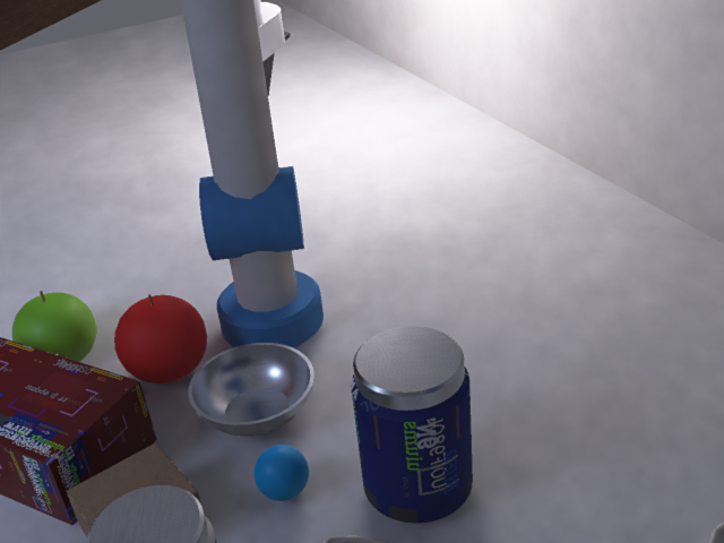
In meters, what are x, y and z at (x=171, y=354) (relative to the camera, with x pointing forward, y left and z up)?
(0.709, 0.158, -0.069)

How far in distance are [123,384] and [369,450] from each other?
20.7 cm

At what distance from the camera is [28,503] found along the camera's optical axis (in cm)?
63.6

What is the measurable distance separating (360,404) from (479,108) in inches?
28.78

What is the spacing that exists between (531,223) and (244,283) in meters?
0.337

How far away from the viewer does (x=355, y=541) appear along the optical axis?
58.3cm

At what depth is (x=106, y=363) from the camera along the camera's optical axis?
78.1 cm

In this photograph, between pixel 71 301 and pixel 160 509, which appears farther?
pixel 71 301

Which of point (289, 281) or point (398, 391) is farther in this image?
point (289, 281)

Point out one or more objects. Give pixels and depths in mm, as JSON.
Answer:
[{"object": "jar", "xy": [413, 423], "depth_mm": 537}, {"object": "ball", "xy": [281, 472], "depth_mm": 600}, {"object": "bowl", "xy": [251, 388], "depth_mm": 726}]

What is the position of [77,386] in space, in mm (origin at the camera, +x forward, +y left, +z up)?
(656, 218, -88)

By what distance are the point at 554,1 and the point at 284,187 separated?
45.2 centimetres

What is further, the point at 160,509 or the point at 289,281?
the point at 289,281

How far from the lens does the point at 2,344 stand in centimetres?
71.2

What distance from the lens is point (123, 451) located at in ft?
2.148

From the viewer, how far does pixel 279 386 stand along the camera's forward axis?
722mm

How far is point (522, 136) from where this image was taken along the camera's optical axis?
1111mm

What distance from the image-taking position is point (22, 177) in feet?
3.757
